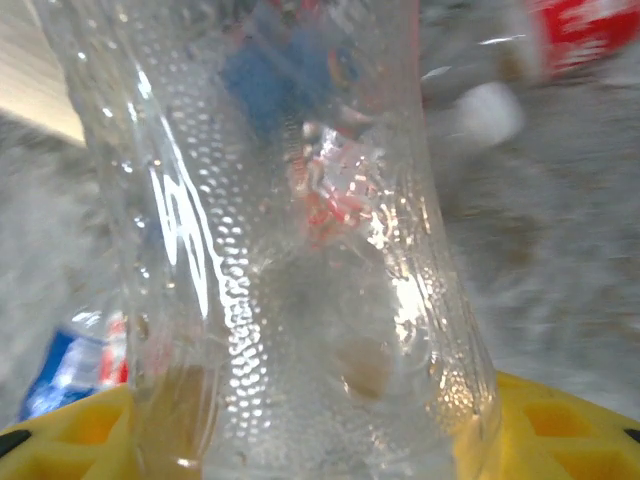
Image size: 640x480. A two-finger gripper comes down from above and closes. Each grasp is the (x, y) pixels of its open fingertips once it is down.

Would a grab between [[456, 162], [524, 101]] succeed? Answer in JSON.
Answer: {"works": true}

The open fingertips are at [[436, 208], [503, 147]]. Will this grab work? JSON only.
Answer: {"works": false, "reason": "finger_hits_object"}

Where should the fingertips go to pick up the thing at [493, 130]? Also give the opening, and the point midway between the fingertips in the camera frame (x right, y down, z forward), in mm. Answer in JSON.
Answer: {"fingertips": [[462, 155], [518, 110]], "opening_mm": 39, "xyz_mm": [98, -62, 226]}

